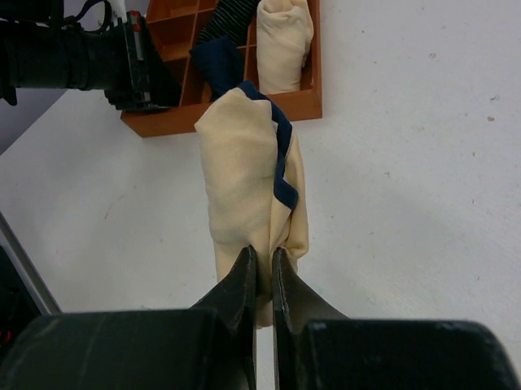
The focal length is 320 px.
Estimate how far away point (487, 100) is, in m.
0.348
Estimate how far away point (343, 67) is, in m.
0.412
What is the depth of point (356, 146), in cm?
36.8
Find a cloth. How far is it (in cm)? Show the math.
Position in the image: (250, 150)
Endpoints: (209, 210), (304, 196)
Size in pixels = √((304 − 209)² + (210 − 196)²) = 96 px
Real size ≈ 4.5 cm
Distance = focal length × real size / size in pixels = 320 × 4.5 / 96 = 15.0 cm
